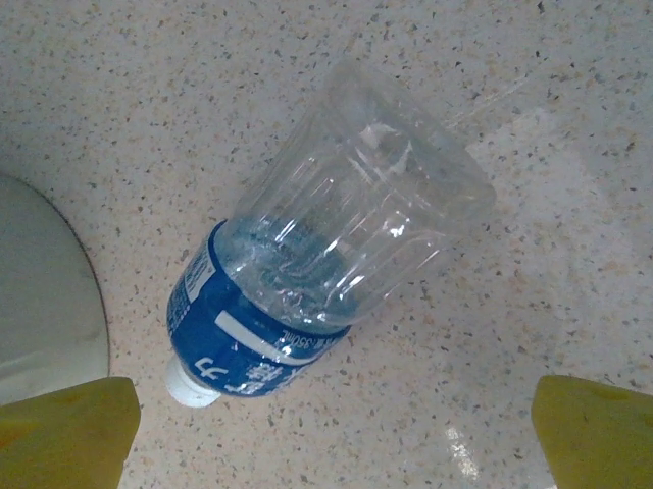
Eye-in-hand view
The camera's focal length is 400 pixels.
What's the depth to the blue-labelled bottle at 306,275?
About 0.120 m.
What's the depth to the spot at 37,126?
About 0.242 m.
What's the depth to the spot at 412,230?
About 0.110 m.
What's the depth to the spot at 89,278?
About 0.226 m.
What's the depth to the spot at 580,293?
About 0.155 m.
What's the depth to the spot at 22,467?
About 0.060 m.
